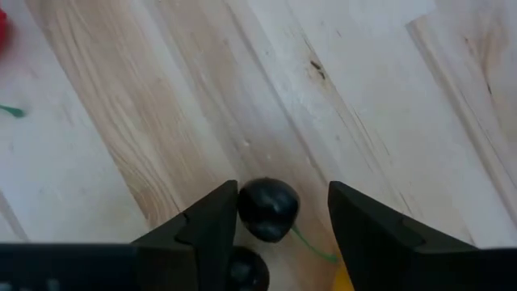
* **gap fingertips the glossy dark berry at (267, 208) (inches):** 0.6
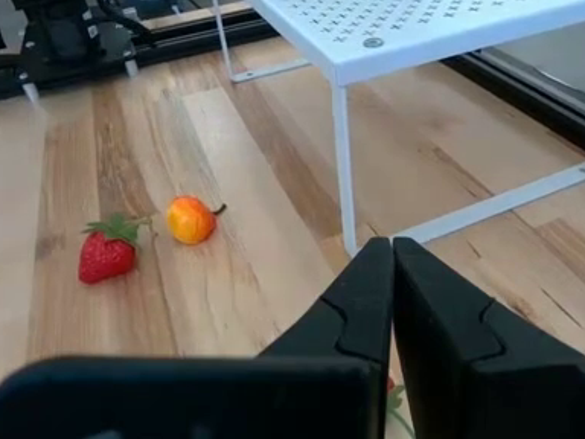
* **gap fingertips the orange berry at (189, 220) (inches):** 9.6
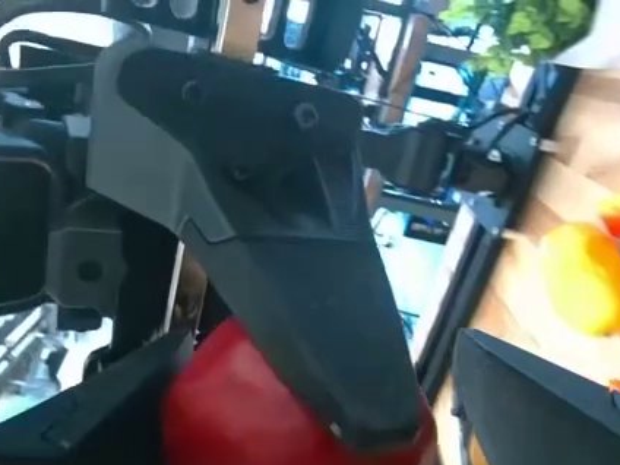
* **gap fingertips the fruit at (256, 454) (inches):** 1.8
